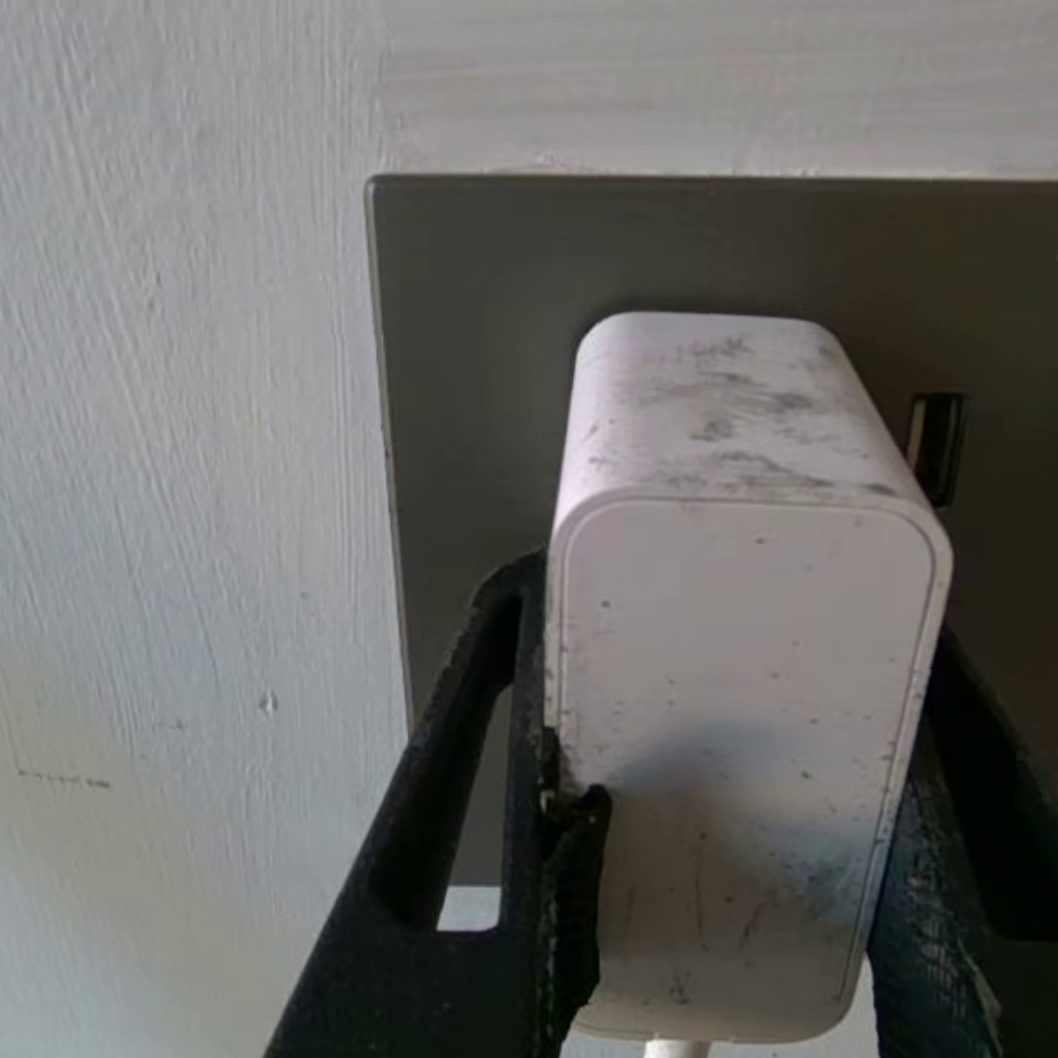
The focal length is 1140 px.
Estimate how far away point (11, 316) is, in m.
0.131
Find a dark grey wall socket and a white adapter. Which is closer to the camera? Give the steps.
Dark grey wall socket: at (1004, 293), depth: about 12.3 cm
White adapter: at (748, 542), depth: about 8.6 cm
Depths: 8.6 < 12.3
Answer: white adapter
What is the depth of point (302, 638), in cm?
14.9
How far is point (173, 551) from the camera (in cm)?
14.4
